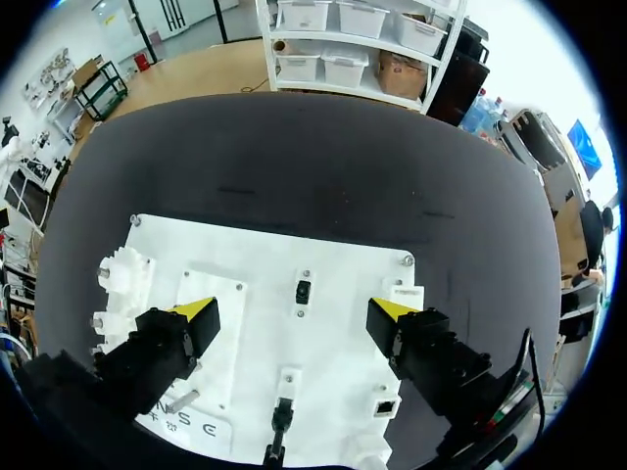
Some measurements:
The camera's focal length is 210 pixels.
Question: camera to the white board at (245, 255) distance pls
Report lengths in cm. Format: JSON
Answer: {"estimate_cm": 16.7}

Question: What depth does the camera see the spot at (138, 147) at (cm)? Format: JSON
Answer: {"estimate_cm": 23.3}

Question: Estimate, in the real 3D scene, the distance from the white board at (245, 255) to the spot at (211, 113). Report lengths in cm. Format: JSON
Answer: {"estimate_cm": 22.4}

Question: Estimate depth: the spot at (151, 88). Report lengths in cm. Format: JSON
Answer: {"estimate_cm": 149.3}

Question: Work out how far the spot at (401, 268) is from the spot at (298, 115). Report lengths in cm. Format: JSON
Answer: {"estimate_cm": 21.6}

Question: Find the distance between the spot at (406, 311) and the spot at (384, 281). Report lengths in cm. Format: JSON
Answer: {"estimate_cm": 7.7}

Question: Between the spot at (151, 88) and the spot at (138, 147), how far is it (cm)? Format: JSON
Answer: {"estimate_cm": 246.0}

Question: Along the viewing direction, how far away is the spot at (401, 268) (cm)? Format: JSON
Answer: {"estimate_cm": 16.1}

